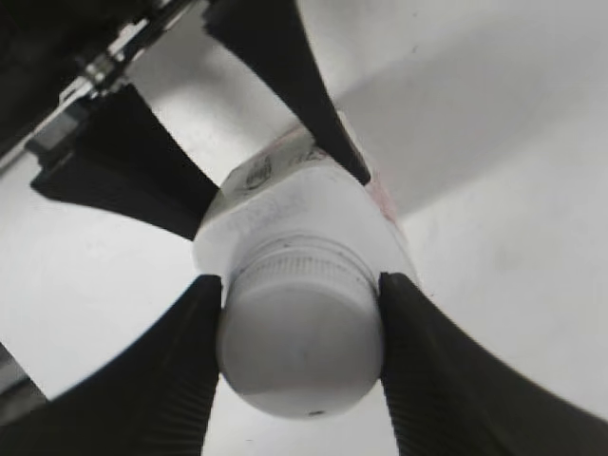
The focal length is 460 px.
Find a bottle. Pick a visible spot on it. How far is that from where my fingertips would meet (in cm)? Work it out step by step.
Where the fingertips would meet: pixel (301, 308), depth ≈ 12.1 cm
Bottle: pixel (300, 241), depth ≈ 11.3 cm
Ahead = object depth - fingertip depth = 11.3 - 12.1 = -0.8 cm
Right of the fingertips ≈ 0.0 cm
Down from the fingertips ≈ -1.8 cm
Straight-line distance = sqrt(ahead^2 + right^2 + down^2) = sqrt((-0.8)^2 + 0.0^2 + (-1.8)^2) = 2.0 cm
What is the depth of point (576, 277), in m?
0.23
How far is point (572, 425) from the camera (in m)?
0.06
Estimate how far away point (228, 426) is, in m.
0.27
